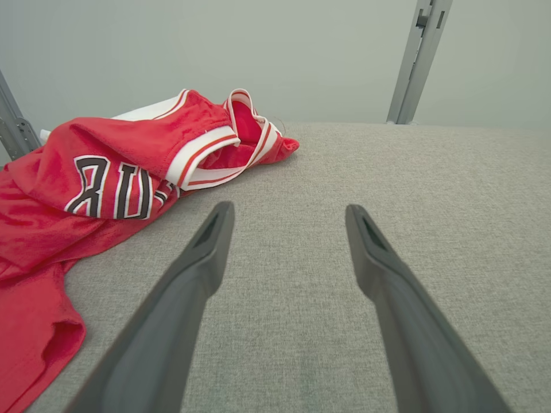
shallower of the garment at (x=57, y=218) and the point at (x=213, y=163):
The garment at (x=57, y=218).
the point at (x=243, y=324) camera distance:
178 mm.
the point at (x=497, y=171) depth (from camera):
302 mm.
